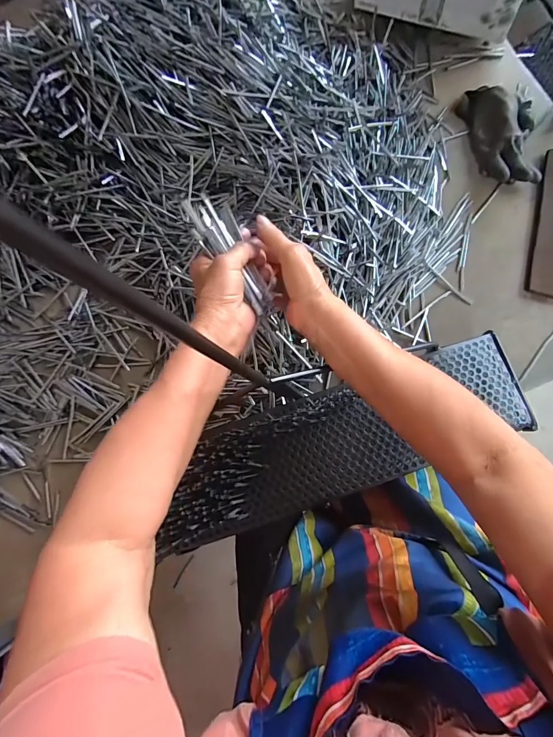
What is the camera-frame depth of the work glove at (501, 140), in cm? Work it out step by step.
Opposite edges: (498, 85), (498, 183)
Actual size across the view ≈ 16.4 cm
Apparent size = 183 − 85 = 98 px
Focal length ≈ 350 px
Distance from the camera = focal length × actual size ÷ apparent size = 350 × 16.4 ÷ 98 = 58.6 cm
